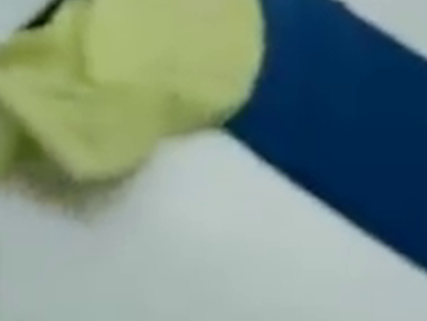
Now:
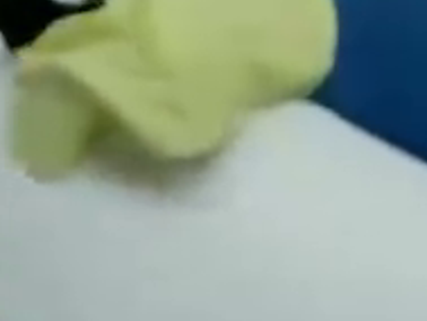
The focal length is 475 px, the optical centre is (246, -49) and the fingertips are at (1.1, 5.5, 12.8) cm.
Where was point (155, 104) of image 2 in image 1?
[73, 127]
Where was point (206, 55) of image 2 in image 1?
[132, 80]
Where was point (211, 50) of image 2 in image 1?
[137, 75]
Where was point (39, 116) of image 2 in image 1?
out of view
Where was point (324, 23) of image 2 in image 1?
[250, 52]
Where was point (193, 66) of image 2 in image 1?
[117, 90]
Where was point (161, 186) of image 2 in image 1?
[75, 209]
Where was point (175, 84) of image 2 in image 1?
[96, 108]
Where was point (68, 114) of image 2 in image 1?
out of view
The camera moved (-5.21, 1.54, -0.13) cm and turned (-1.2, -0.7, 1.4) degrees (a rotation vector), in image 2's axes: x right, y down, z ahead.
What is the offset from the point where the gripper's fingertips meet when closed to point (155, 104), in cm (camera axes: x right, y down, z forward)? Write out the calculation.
Same point in image 1: (73, 127)
Lens distortion: too large to triangulate
Estimated depth ≈ 28.7 cm
Right of the camera ≈ -5.8 cm
Down from the camera ≈ 9.8 cm
From the fingertips = (right, down, depth) - fingertips = (-5.8, 9.8, 28.7) - (1.1, 5.5, 12.8) = (-6.9, 4.3, 15.9) cm
Between the fingers? no
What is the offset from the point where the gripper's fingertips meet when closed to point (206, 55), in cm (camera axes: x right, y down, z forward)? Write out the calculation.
Same point in image 1: (132, 80)
Lens distortion: small
Corrected for the turn = (132, 80) rotated by (1.2, 0.7, -1.4) degrees = (142, 72)
Parallax in x = 142 - 206 = -64 px
Pixels from centre = 142 - 246 = -104 px
Depth = (focal length * move right - pixels from centre * move ahead) / parallax = (475 * (-5.21) - (-104) * (-0.13)) / (-64) = (-2474.75 - 13.52) / (-64) = -2488.27 / (-64) = 38.9 cm
Right of the camera ≈ -3.3 cm
Down from the camera ≈ 8.7 cm
From the fingertips = (right, down, depth) - fingertips = (-3.3, 8.7, 38.9) - (1.1, 5.5, 12.8) = (-4.4, 3.2, 26.1) cm
Between the fingers? no
